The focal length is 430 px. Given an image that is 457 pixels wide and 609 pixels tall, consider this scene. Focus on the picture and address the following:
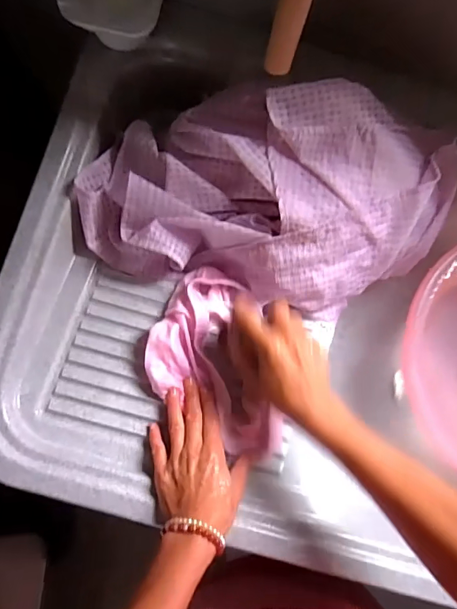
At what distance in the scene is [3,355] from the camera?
0.438 meters

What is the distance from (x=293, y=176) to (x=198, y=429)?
0.280 meters

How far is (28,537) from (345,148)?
0.943m

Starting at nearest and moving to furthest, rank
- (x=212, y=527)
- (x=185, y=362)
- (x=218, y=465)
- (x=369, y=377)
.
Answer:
(x=212, y=527) → (x=218, y=465) → (x=185, y=362) → (x=369, y=377)

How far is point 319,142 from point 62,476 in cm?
42.0

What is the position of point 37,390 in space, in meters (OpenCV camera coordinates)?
(-0.208, 0.094, 0.467)

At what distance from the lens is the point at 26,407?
1.502 ft

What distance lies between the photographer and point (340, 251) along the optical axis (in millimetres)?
464

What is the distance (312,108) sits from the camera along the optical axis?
43.0 centimetres

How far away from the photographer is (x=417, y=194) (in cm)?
46.0

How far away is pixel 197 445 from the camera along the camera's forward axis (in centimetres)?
42.7

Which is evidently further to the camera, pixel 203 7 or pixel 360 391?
pixel 360 391

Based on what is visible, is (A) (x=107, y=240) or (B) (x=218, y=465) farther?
(A) (x=107, y=240)

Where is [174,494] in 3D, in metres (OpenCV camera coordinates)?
(-0.051, 0.182, 0.402)

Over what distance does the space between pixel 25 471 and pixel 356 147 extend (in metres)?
0.462

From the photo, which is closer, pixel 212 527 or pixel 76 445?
pixel 212 527

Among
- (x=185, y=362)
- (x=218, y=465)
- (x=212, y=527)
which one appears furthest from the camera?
(x=185, y=362)

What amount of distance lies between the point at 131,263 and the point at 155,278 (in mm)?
34

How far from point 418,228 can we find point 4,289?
467mm

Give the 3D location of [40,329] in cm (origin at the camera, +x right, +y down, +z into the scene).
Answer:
(-21.1, 2.8, 48.5)

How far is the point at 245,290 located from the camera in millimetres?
504

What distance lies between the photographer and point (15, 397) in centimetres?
45.6

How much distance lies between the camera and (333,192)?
44.4cm
